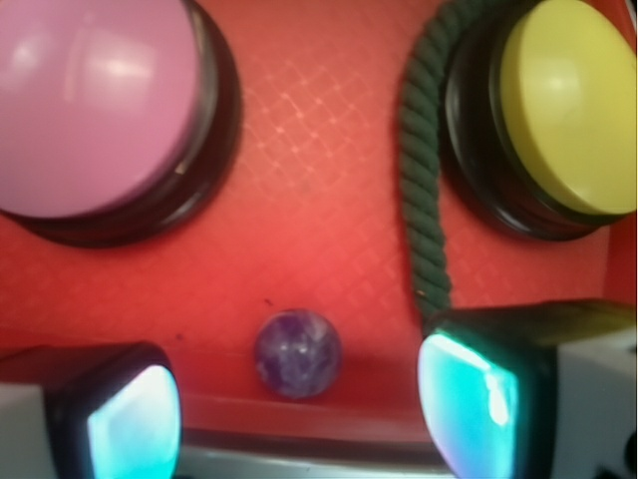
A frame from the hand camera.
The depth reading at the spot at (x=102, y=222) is 84 millimetres.
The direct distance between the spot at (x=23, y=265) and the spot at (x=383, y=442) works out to 132 millimetres.
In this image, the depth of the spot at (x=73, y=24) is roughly 73 millimetres.
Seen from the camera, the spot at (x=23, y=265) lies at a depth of 104 millimetres.
